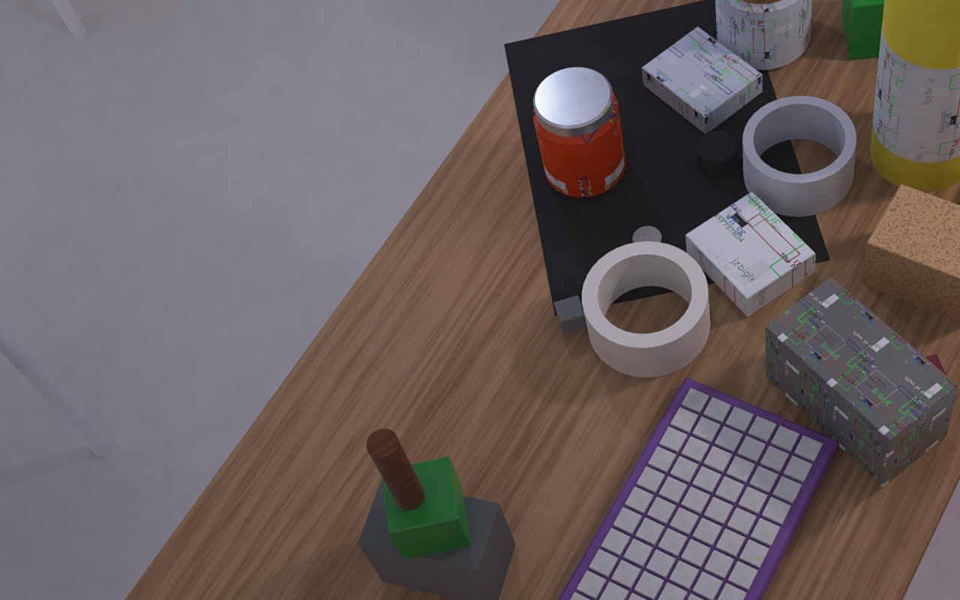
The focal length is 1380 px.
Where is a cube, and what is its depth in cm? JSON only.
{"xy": [433, 515], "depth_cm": 94.9}
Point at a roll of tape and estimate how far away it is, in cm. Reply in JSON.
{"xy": [640, 273], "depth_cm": 115.2}
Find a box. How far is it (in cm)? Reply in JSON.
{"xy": [859, 380], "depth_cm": 100.1}
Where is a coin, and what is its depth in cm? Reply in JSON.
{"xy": [646, 235], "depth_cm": 119.4}
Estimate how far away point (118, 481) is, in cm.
225.2
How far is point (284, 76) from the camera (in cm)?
267.5
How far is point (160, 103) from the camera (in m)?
2.696
